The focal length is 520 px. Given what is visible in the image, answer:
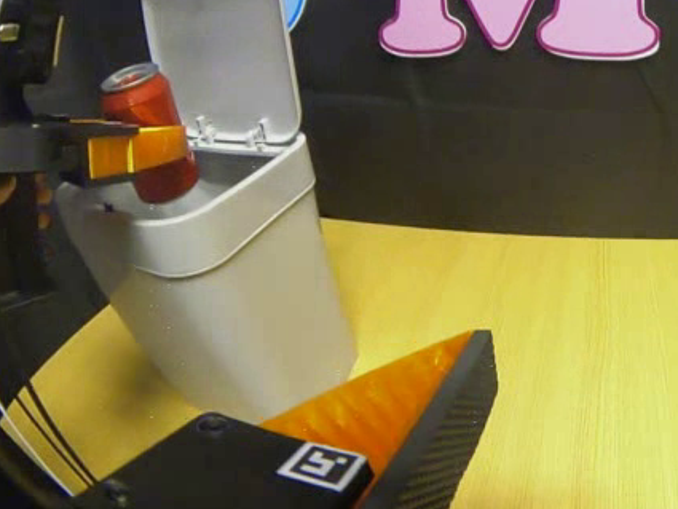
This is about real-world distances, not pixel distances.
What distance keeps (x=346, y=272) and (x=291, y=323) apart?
0.956ft

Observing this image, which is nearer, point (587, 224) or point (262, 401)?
point (262, 401)

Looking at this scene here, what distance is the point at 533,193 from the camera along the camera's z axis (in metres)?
0.69

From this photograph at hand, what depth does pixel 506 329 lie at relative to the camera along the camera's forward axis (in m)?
0.59

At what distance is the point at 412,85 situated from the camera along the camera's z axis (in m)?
0.64

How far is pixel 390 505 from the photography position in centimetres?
8.6

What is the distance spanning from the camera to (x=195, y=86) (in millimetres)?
522

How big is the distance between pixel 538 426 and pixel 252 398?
0.28 metres

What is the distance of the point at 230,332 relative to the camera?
0.42 metres

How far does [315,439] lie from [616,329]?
539 millimetres

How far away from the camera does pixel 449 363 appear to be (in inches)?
5.57

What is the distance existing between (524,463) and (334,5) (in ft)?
2.09

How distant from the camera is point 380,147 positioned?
736 mm

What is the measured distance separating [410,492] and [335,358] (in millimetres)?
486

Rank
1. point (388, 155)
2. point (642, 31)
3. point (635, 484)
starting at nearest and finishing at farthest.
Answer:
point (635, 484)
point (642, 31)
point (388, 155)

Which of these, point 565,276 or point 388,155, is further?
point 388,155

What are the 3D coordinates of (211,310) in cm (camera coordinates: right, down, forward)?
(-10.7, 5.3, 40.1)

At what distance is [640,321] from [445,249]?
0.32 meters

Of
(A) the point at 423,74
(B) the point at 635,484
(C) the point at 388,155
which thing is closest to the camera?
(B) the point at 635,484

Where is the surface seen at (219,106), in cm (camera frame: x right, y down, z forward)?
(-13.9, -16.0, 52.0)

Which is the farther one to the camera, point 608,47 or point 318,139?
point 318,139

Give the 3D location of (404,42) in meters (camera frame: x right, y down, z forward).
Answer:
(0.068, -0.299, 0.597)

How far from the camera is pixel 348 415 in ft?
0.40
